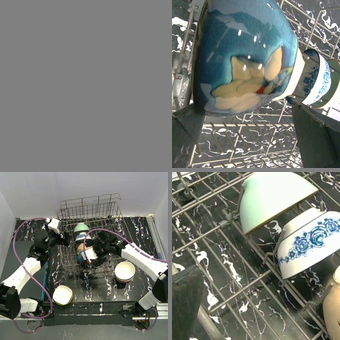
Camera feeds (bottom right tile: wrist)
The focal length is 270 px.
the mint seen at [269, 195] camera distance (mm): 322
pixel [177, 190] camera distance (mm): 484
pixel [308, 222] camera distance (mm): 302
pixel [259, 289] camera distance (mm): 405
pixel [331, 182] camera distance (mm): 503
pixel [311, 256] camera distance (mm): 284
